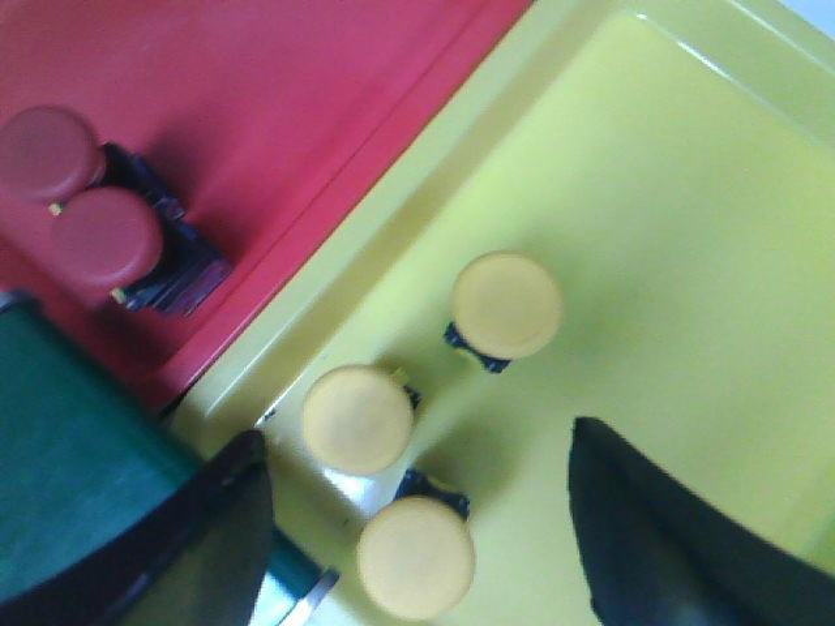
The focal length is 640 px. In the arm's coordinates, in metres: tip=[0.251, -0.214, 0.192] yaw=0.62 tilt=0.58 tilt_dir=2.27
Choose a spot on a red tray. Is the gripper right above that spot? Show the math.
Red tray: pixel (270, 107)
Spot straight below the gripper: (447, 456)
Error right in the image ≈ -0.082 m
Error up in the image ≈ 0.166 m
Image right, in the arm's axes = (cos(yaw), sin(yaw)) = (cos(0.62), sin(0.62)) = (0.814, 0.581)
Image up, in the arm's axes = (-sin(yaw), cos(yaw)) = (-0.581, 0.814)
Move = error right × image right + error up × image up = -0.082 × (0.814, 0.581) + 0.166 × (-0.581, 0.814) = (-0.163, 0.087) m
Target = tip + move = (0.251, -0.214) + (-0.163, 0.087) = (0.088, -0.127) m
Distance to move = √((-0.163)² + 0.087²) = 0.185 m
Lined up (within 0.02 m)? 0.185 ≥ 0.02, so no
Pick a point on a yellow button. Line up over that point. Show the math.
Yellow button: pixel (415, 553)
Spot straight below the gripper: (447, 456)
Error right in the image ≈ -0.010 m
Error up in the image ≈ -0.029 m
Image right, in the arm's axes = (cos(yaw), sin(yaw)) = (cos(0.62), sin(0.62)) = (0.814, 0.581)
Image up, in the arm's axes = (-sin(yaw), cos(yaw)) = (-0.581, 0.814)
Move = error right × image right + error up × image up = -0.010 × (0.814, 0.581) + (-0.029) × (-0.581, 0.814) = (0.009, -0.029) m
Target = tip + move = (0.251, -0.214) + (0.009, -0.029) = (0.260, -0.243) m
Distance to move = √(0.009² + (-0.029)²) = 0.030 m
Already lined up (within 0.02 m)? 0.030 ≥ 0.02, so no
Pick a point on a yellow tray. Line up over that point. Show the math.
Yellow tray: pixel (642, 144)
Spot straight below the gripper: (447, 456)
Error right in the image ≈ 0.096 m
Error up in the image ≈ 0.141 m
Image right, in the arm's axes = (cos(yaw), sin(yaw)) = (cos(0.62), sin(0.62)) = (0.814, 0.581)
Image up, in the arm's axes = (-sin(yaw), cos(yaw)) = (-0.581, 0.814)
Move = error right × image right + error up × image up = 0.096 × (0.814, 0.581) + 0.141 × (-0.581, 0.814) = (-0.004, 0.171) m
Target = tip + move = (0.251, -0.214) + (-0.004, 0.171) = (0.247, -0.043) m
Distance to move = √((-0.004)² + 0.171²) = 0.171 m
Already lined up (within 0.02 m)? 0.171 ≥ 0.02, so no
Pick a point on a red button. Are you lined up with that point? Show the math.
Red button: pixel (50, 153)
Spot straight below the gripper: (447, 456)
Error right in the image ≈ -0.139 m
Error up in the image ≈ 0.110 m
Image right, in the arm's axes = (cos(yaw), sin(yaw)) = (cos(0.62), sin(0.62)) = (0.814, 0.581)
Image up, in the arm's axes = (-sin(yaw), cos(yaw)) = (-0.581, 0.814)
Move = error right × image right + error up × image up = -0.139 × (0.814, 0.581) + 0.110 × (-0.581, 0.814) = (-0.177, 0.009) m
Target = tip + move = (0.251, -0.214) + (-0.177, 0.009) = (0.074, -0.205) m
Distance to move = √((-0.177)² + 0.009²) = 0.177 m
Lined up (within 0.02 m)? 0.177 ≥ 0.02, so no
